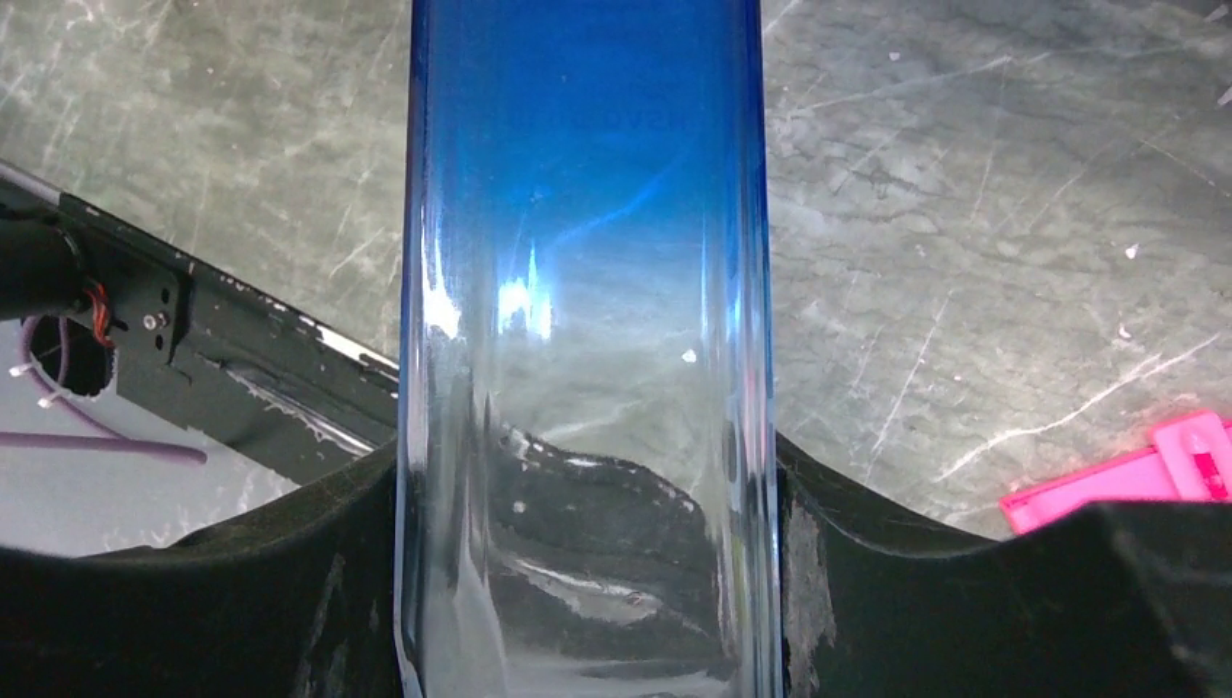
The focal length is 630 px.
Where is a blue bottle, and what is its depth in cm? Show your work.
Location: (587, 580)
Opposite edges: (403, 348), (769, 348)
Size in pixels = 769 - 403 = 366 px
Physical size ≈ 5.7 cm
Depth = focal length · physical size / size in pixels = 630 · 5.7 / 366 = 9.8 cm
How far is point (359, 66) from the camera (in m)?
0.349
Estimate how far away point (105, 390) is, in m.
0.461
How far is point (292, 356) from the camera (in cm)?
40.8
